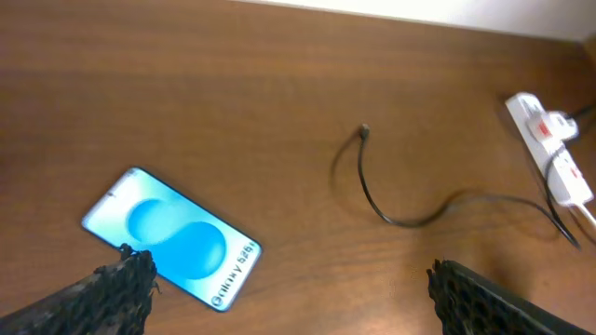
lateral correction for the phone near column 143, row 217: left
the phone near column 143, row 217 offset from the fingertips along pointing direction: 0.171 m
